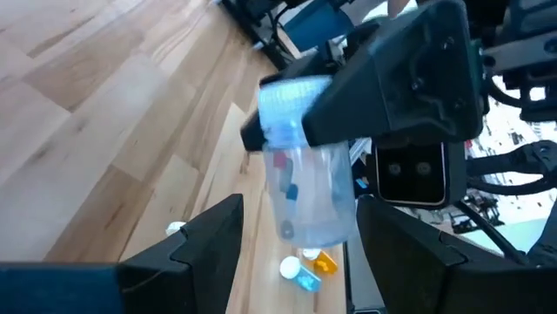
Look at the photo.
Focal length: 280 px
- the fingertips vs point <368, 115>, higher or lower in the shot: Lower
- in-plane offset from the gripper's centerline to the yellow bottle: Right by 58 mm, down by 241 mm
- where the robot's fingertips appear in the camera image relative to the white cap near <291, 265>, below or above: Above
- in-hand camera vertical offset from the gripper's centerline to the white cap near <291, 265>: Down by 188 mm
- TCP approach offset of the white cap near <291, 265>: 187 mm
